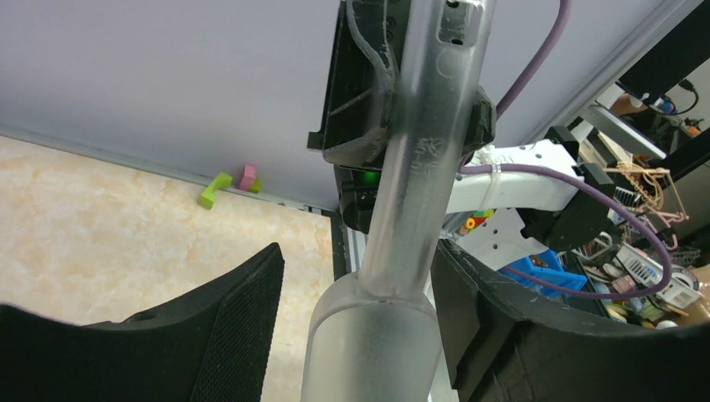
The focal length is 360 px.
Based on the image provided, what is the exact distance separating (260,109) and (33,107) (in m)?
0.37

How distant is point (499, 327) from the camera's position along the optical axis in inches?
3.20

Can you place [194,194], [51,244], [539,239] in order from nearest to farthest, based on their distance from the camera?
[539,239] → [51,244] → [194,194]

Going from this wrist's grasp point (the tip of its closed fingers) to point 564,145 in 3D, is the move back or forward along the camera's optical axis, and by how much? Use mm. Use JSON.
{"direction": "forward", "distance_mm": 238}

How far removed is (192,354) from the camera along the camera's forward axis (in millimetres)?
67

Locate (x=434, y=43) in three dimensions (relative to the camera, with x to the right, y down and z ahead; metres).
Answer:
(0.024, -0.051, 0.116)

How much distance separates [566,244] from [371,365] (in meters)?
0.36

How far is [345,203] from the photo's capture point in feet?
1.09

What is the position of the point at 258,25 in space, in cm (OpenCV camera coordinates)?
(-15.9, -27.2, 55.8)

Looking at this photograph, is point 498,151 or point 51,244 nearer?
point 498,151

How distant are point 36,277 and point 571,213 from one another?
65.3 cm

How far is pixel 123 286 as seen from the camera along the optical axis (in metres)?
0.50

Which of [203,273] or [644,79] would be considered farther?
[644,79]

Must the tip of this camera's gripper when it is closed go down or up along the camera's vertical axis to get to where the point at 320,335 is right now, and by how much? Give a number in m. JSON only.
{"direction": "down", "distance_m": 0.036}

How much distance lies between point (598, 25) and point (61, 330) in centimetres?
78.3

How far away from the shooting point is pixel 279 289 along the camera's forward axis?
0.14 meters

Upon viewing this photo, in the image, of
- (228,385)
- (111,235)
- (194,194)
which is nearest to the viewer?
(228,385)

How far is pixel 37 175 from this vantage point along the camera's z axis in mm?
547

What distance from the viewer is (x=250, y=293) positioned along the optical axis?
10.2 centimetres

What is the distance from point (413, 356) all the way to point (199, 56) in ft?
1.96

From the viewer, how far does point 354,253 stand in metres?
0.75

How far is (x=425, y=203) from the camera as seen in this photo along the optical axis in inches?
5.11

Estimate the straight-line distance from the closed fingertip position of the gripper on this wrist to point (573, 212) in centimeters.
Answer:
32.0

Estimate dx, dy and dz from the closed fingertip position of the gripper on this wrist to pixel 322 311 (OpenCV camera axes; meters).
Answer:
(-0.016, 0.027, 0.003)

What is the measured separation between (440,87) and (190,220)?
0.60 m

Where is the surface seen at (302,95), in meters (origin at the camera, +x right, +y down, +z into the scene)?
(-0.106, -0.190, 0.654)

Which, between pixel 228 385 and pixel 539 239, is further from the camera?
pixel 539 239
